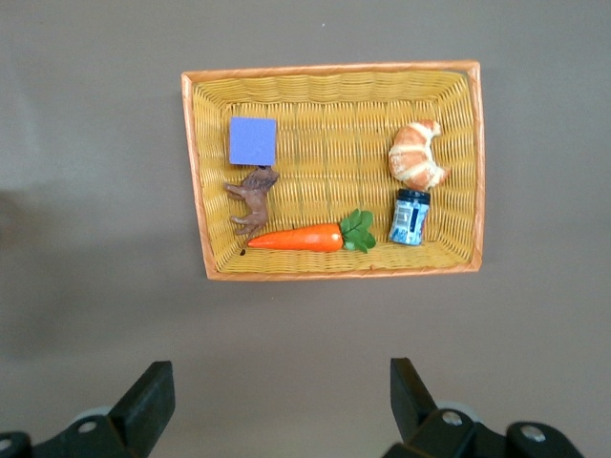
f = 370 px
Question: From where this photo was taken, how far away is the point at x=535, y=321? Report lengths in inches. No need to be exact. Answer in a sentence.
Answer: I'd say 23 in.

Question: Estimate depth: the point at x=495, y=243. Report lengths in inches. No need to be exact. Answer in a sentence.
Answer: That's 23 in.

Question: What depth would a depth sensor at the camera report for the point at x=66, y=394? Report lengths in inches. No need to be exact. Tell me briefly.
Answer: 24 in.

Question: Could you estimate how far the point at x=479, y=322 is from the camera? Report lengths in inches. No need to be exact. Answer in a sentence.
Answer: It's about 23 in away.

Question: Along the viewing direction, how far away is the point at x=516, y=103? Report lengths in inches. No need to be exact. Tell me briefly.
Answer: Around 21 in.

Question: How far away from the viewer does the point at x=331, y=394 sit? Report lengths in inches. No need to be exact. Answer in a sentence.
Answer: It's 24 in away.

